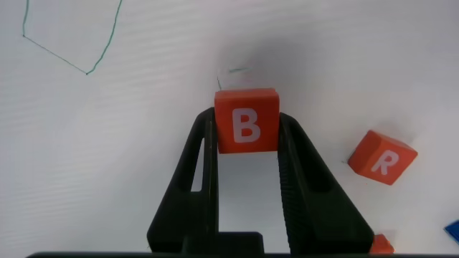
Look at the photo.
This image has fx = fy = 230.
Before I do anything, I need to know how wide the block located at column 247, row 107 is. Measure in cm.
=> Approximately 2.9 cm.
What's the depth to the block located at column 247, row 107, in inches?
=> Roughly 4.2 in.
